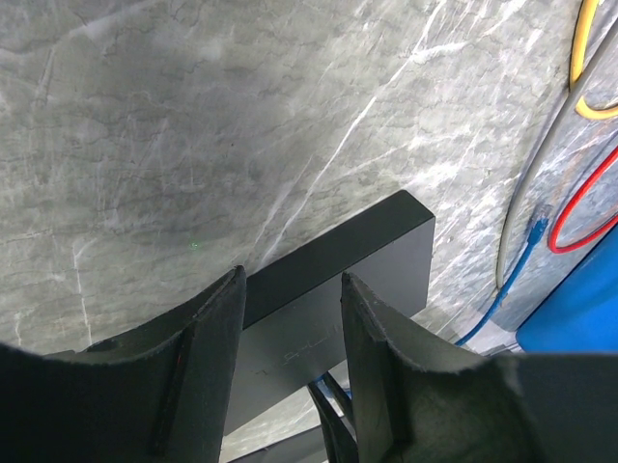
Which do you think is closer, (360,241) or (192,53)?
(192,53)

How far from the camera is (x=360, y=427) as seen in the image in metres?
0.098

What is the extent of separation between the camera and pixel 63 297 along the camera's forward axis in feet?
0.470

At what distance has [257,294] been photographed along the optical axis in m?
0.181

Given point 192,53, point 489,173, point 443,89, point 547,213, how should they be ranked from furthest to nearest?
point 547,213
point 489,173
point 443,89
point 192,53

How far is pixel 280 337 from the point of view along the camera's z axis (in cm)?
19.0

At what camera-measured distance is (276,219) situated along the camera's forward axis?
17.4cm

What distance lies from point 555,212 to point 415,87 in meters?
0.265

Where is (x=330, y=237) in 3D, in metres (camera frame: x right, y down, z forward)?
(0.012, 0.002, 0.195)

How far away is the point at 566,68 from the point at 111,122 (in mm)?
236

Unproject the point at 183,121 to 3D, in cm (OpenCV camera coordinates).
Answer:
(-4.1, -3.7, 12.4)

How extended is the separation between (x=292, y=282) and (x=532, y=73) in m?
0.168

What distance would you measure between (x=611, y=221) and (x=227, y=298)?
0.523 m

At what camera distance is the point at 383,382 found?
68 mm

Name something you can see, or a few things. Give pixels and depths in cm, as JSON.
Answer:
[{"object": "switch", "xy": [377, 251], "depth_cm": 18.6}]

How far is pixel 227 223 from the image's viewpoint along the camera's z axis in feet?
0.527

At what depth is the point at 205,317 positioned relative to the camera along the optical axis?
0.095 m

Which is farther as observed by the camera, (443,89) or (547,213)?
(547,213)
